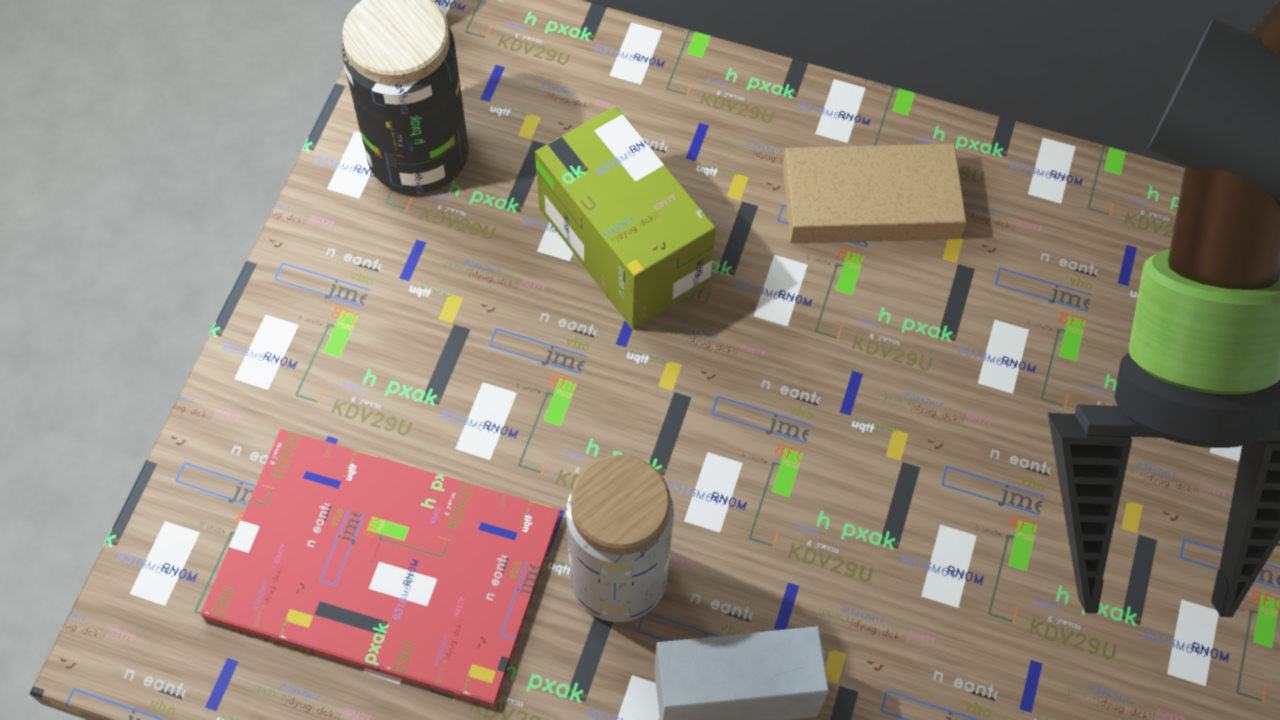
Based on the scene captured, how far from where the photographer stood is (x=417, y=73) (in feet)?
3.622

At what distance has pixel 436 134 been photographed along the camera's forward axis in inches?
46.04

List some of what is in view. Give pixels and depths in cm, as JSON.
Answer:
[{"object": "jar", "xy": [406, 93], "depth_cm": 111.4}, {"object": "block", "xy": [742, 676], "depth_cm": 101.1}]

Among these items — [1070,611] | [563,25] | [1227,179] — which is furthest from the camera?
[563,25]

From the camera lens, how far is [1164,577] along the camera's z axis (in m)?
1.113

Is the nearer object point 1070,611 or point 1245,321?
point 1245,321

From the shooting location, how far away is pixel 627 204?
3.742 feet

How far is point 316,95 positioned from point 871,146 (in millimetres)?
1073

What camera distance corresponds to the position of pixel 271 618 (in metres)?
1.077

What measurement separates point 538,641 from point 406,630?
86 mm

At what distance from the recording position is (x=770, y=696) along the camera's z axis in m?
1.006

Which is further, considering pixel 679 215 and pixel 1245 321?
pixel 679 215

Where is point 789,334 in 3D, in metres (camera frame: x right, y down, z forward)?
(0.107, -0.018, 1.188)

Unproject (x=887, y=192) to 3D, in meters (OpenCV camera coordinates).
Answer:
(0.181, -0.123, 1.213)

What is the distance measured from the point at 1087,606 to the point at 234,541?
0.573 metres

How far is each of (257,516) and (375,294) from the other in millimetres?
187

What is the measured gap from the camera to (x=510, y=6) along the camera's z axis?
1.312 m

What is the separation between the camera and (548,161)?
1.155 meters
